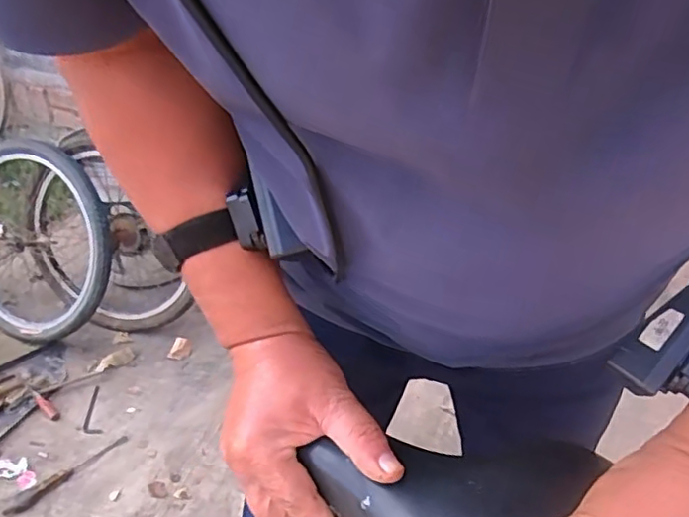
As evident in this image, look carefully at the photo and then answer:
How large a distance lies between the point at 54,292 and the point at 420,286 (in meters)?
1.451

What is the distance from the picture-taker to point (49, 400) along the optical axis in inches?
54.29

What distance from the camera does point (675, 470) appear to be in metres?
0.266

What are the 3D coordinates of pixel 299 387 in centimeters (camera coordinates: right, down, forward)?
(-2.6, 7.8, 35.0)

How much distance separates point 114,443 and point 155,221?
1.021m

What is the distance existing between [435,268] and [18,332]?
4.679 feet

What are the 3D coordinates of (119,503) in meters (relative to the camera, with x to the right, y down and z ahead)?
(-0.421, 0.467, 1.128)

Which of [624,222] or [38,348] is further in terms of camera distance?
[38,348]

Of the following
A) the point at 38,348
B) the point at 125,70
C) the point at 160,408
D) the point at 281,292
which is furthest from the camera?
the point at 38,348

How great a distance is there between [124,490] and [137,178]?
0.981 m

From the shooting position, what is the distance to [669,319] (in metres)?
0.299

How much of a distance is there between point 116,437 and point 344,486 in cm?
105.3

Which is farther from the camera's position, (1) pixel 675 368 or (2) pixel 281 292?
(2) pixel 281 292

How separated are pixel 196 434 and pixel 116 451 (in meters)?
0.156

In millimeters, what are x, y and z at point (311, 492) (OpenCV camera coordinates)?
(-18, 138, 339)

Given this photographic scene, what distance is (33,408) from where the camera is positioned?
136.0cm

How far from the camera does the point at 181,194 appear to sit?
357 mm

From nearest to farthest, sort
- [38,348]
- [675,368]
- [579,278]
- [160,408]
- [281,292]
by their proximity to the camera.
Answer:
[579,278], [675,368], [281,292], [160,408], [38,348]

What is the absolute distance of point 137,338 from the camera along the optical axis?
151.6cm

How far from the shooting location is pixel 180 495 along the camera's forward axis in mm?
1147

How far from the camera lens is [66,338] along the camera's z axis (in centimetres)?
148.5

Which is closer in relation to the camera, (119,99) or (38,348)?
(119,99)

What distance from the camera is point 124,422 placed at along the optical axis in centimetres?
130.0
